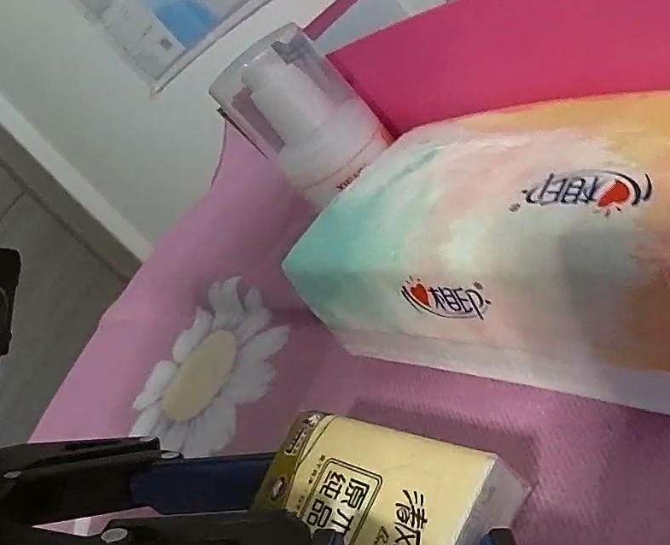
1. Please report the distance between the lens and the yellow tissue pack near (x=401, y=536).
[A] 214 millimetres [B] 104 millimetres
[B]
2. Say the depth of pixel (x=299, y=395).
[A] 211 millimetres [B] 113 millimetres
[A]
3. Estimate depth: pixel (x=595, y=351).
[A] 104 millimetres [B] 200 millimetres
[A]
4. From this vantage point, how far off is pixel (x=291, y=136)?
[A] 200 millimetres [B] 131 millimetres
[A]
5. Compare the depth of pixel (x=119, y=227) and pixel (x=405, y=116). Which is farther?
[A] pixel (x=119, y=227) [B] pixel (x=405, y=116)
[A]
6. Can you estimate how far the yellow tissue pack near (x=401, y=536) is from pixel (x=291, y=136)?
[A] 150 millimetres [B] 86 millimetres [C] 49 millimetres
[A]
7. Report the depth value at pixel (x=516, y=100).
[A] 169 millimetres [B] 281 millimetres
[A]
